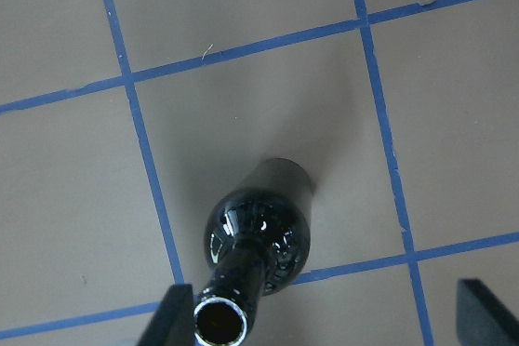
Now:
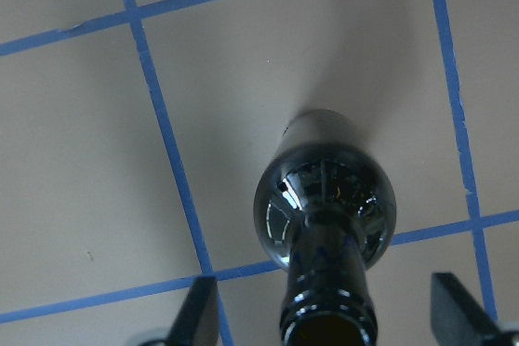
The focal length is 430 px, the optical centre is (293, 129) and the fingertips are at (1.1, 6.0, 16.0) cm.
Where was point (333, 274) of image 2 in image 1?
[235, 280]
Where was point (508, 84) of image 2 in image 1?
[432, 139]
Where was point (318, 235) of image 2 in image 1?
[238, 256]
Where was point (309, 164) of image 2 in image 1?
[245, 203]
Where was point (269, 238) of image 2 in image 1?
[213, 262]
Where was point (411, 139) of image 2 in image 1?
[354, 184]
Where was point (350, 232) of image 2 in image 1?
[262, 256]
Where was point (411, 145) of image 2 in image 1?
[354, 189]
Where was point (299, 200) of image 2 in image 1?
[233, 230]
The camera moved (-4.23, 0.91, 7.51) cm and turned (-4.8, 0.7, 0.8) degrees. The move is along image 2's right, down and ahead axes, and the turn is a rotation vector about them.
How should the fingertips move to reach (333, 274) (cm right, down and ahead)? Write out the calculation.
In image 1: (235, 280)
Lens distortion: small
Without the rotation = (235, 280) rotated by (4.8, -0.7, -0.8) degrees = (233, 242)
Parallax in x = 233 - 333 = -100 px
Pixels from centre = 233 - 293 = -60 px
Depth = (focal length * move right - pixels from centre * move ahead) / parallax = (430 * (-4.23) - (-60) * 7.51) / (-100) = (-1818.9 - (-450.6)) / (-100) = -1368.3 / (-100) = 13.7 cm
Right of the camera = (x - centre x) * depth / focal length = (333 - 293) * 13.7 / 430 = 1.3 cm
Down from the camera = (y - centre y) * depth / focal length = (274 - 129) * 13.7 / 430 = 4.6 cm
Offset = (right, down, depth) - fingertips = (1.3, 4.6, 13.7) - (1.1, 6.0, 16.0) = (0.2, -1.4, -2.3) cm
Between the fingers? maybe
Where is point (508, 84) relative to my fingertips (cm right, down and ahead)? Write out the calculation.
In image 1: (432, 139)
Lens distortion: small
Without the rotation = (432, 139) rotated by (4.8, -0.7, -0.8) degrees = (426, 101)
Parallax in x = 426 - 508 = -82 px
Pixels from centre = 426 - 293 = 133 px
Depth = (focal length * move right - pixels from centre * move ahead) / parallax = (430 * (-4.23) - 133 * 7.51) / (-82) = (-1818.9 - 998.83) / (-82) = -2817.73 / (-82) = 34.4 cm
Right of the camera = (x - centre x) * depth / focal length = (508 - 293) * 34.4 / 430 = 17.2 cm
Down from the camera = (y - centre y) * depth / focal length = (84 - 129) * 34.4 / 430 = -3.6 cm
Offset = (right, down, depth) - fingertips = (17.2, -3.6, 34.4) - (1.1, 6.0, 16.0) = (16.1, -9.6, 18.4) cm
Between the fingers? no
